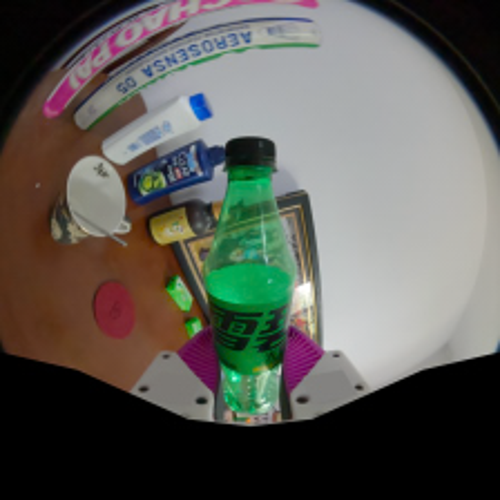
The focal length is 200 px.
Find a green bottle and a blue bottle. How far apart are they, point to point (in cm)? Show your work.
Green bottle: pixel (248, 268), depth ~ 8.8 cm
Blue bottle: pixel (193, 164), depth ~ 29.8 cm
Difference across the image ~ 18.0 cm
Depth difference = 29.8 - 8.8 = 21.0 cm
Distance = sqrt(difference across the image**2 + depth difference**2) = sqrt(18.0**2 + 21.0**2) = 27.7 cm
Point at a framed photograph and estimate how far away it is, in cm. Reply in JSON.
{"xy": [295, 215], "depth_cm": 46.3}
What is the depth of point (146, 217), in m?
0.378
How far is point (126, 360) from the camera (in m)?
0.221
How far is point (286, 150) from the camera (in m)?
0.445
